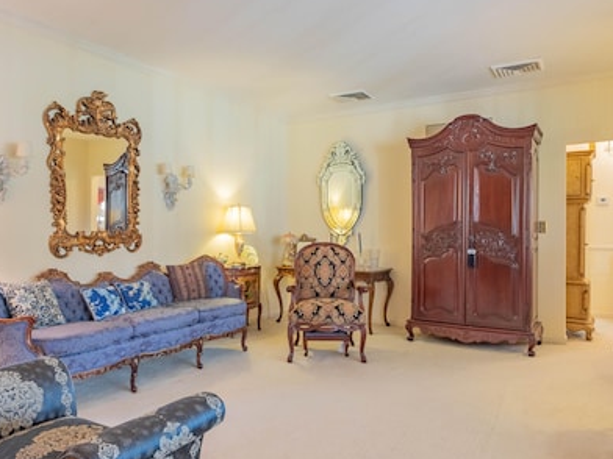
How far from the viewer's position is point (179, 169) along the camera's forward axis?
551cm

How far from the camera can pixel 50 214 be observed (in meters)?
4.32

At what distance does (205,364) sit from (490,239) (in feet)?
9.95

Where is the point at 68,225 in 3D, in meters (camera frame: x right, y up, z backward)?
(-2.07, 0.03, -4.44)

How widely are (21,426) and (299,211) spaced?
5.26 m

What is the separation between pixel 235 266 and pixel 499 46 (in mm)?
3463

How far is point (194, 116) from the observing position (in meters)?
5.70

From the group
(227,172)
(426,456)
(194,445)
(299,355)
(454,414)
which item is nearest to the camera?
(194,445)

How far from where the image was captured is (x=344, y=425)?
3.17 m

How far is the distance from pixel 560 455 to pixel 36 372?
2.64 meters

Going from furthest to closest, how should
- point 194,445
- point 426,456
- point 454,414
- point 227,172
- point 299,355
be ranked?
1. point 227,172
2. point 299,355
3. point 454,414
4. point 426,456
5. point 194,445

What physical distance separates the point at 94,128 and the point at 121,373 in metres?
2.20

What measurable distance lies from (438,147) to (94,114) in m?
3.38

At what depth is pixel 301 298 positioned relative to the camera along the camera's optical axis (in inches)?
206

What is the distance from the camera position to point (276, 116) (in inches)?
271

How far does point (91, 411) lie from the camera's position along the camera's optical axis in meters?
3.49

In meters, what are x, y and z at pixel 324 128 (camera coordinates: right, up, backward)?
(0.25, 1.35, -6.83)

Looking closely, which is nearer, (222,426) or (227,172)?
(222,426)

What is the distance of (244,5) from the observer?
3.68m

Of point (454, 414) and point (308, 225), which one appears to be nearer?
point (454, 414)

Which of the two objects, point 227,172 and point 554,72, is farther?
point 227,172

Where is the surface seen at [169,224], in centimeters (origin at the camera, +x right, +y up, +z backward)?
(-145, 6, -540)

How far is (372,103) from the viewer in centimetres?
631
